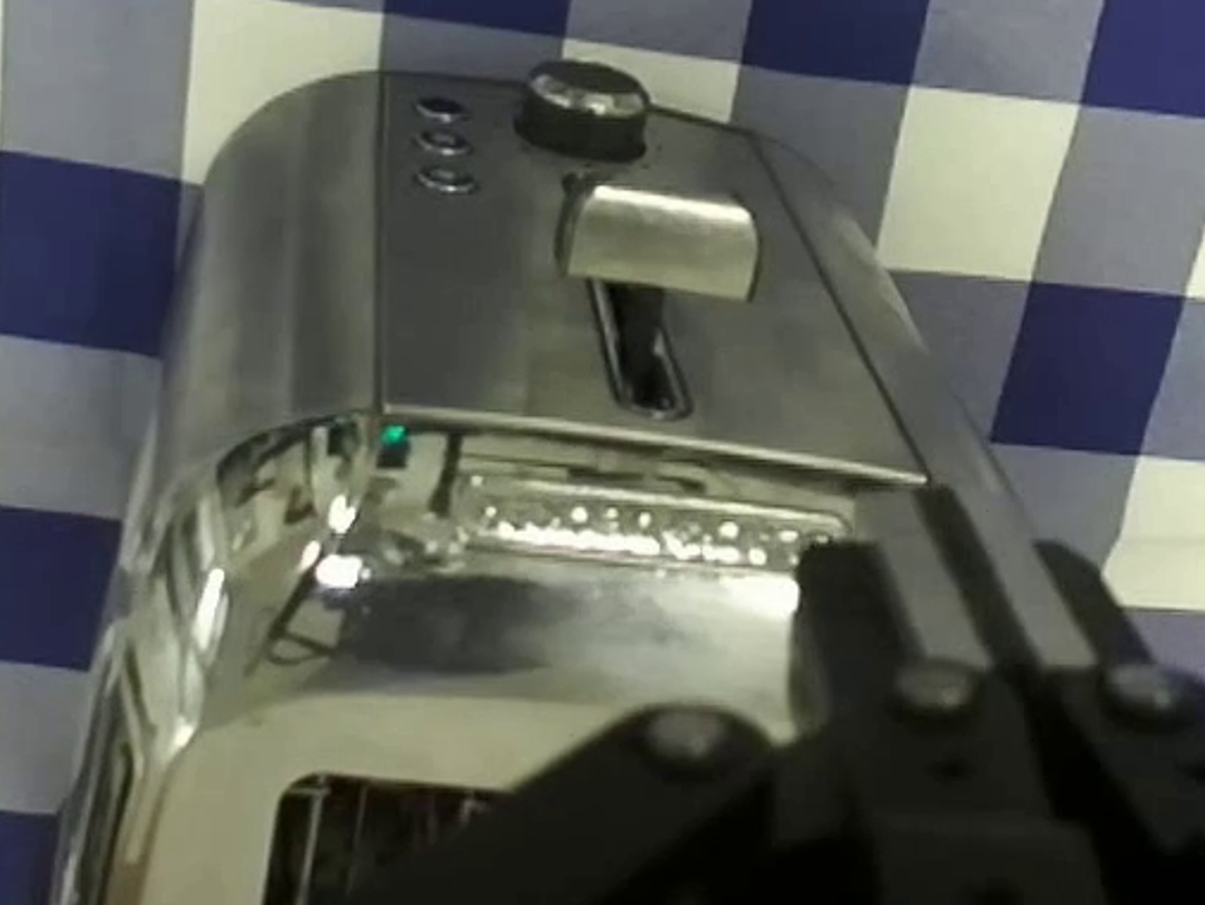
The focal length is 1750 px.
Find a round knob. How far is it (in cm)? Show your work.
Position in the image: (584, 113)
Edges: (523, 101), (645, 121)
Size in pixels = √((645 - 523)² + (121 - 101)²) = 124 px
Real size ≈ 2.4 cm
Distance = focal length · real size / size in pixels = 1750 · 2.4 / 124 = 33.9 cm
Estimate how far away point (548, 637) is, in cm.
23.0
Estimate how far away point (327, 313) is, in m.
0.269
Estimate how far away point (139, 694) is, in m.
0.242
